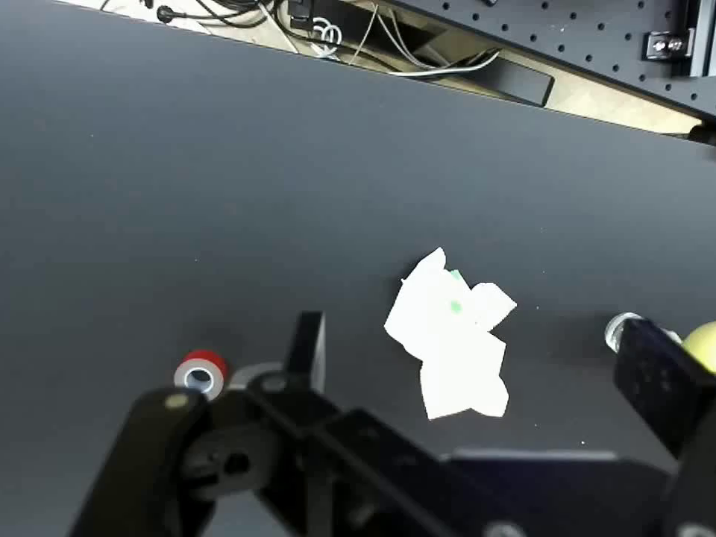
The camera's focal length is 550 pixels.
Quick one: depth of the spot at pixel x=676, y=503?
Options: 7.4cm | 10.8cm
7.4cm
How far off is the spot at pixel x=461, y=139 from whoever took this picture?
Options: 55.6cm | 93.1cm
55.6cm
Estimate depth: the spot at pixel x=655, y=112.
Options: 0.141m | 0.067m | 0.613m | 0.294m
0.613m
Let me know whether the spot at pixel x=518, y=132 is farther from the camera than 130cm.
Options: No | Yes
No
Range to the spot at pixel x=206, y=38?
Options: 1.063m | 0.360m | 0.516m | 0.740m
0.516m
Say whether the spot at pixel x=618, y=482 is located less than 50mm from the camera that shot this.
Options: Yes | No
No
